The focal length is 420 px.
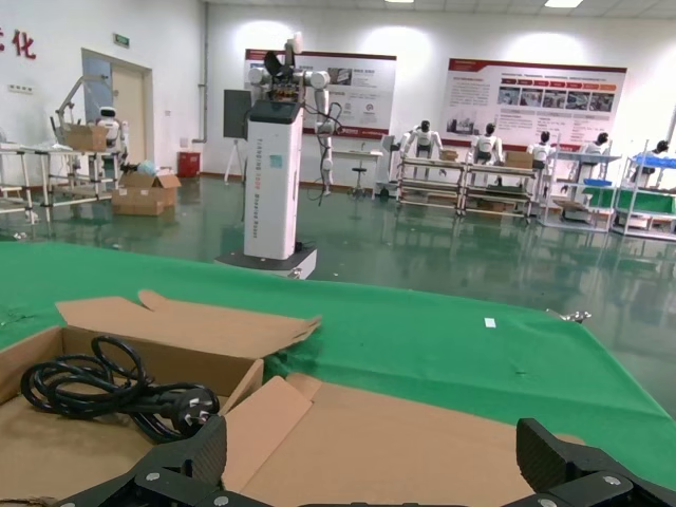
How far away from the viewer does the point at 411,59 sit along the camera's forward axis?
6.270m

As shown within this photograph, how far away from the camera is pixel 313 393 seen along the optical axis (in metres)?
0.461

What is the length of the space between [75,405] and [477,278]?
11.009 ft

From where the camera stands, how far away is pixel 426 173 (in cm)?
611.5

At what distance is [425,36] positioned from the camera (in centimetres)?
616.8

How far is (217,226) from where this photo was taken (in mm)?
4522

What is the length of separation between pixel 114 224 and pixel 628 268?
5.177 m

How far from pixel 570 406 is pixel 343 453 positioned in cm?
29.3

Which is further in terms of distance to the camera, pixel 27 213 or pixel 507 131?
pixel 507 131

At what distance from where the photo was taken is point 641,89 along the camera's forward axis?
5.733 m

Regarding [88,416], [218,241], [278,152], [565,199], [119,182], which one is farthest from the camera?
[565,199]

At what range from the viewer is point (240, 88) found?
6810mm

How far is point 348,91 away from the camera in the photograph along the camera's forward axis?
6.462m

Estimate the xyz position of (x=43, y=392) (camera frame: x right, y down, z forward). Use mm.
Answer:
(-289, 133, 399)

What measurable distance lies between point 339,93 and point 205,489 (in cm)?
690.2

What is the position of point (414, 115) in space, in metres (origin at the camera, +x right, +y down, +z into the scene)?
(1.164, -2.200, 6.471)

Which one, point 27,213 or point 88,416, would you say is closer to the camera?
point 88,416

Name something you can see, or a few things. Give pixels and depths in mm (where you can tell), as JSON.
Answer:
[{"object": "lid", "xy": [401, 437], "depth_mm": 399}, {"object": "single cord", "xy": [107, 391]}]
